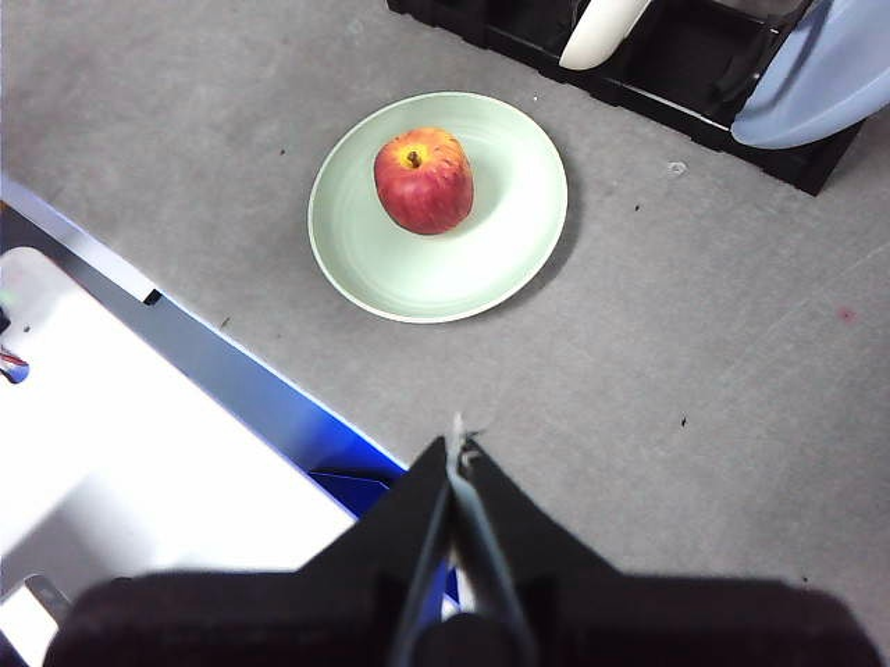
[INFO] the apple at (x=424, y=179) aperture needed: 68 mm.
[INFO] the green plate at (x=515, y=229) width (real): 197 mm.
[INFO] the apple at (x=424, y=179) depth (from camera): 429 mm.
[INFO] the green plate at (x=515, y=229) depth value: 475 mm.
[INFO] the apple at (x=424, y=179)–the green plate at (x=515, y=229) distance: 85 mm.
